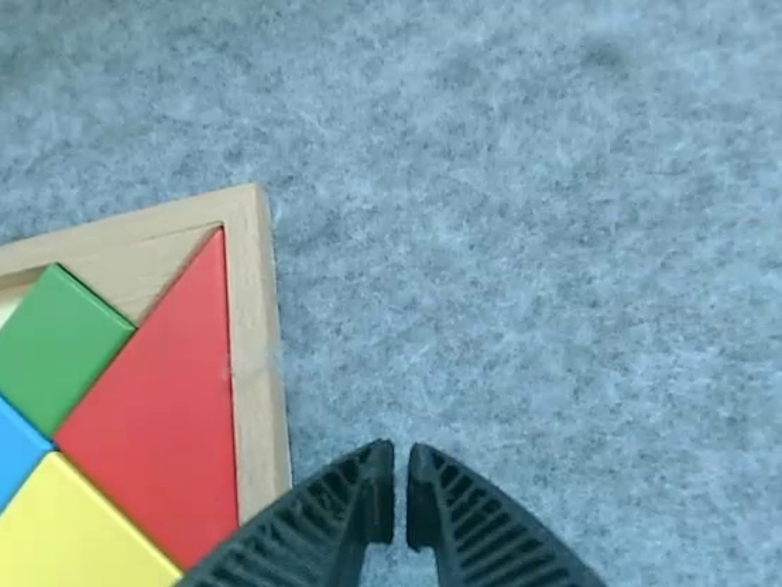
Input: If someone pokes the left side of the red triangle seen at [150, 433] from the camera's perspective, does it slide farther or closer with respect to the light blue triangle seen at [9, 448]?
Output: Farther.
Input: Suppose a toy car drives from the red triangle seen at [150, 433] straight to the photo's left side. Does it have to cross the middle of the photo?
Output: No.
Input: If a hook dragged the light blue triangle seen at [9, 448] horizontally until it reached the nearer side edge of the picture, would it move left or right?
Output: Left.
